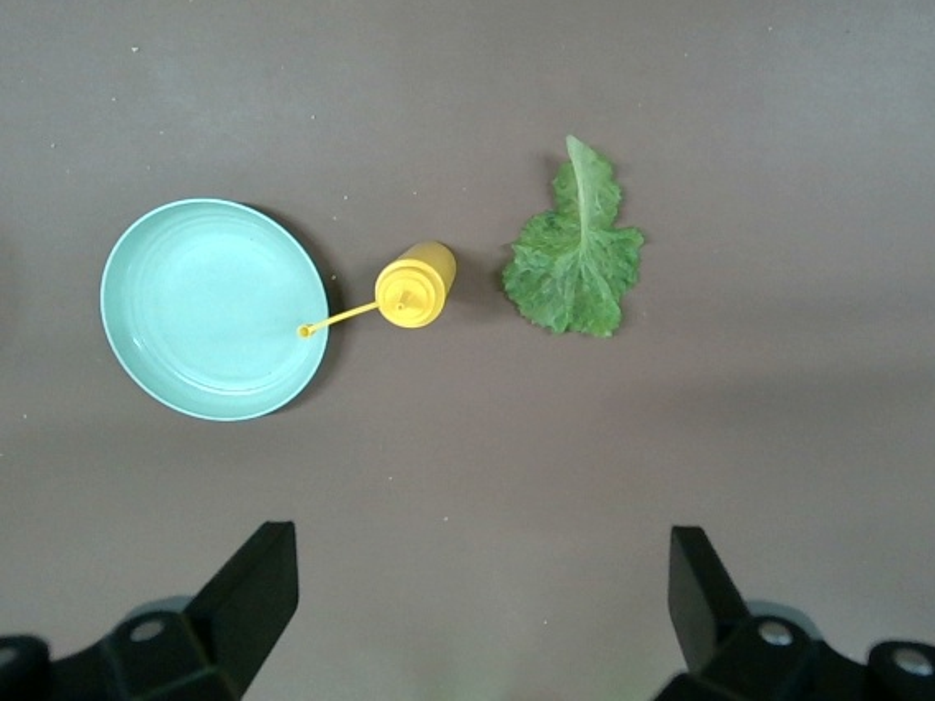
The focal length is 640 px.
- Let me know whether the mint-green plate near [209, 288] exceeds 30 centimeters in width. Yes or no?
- no
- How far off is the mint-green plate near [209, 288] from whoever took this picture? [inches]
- About 22.3 inches.
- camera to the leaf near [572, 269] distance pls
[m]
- About 0.550 meters from the camera.
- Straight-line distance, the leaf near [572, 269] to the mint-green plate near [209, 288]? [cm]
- I'd say 32.4 centimeters.
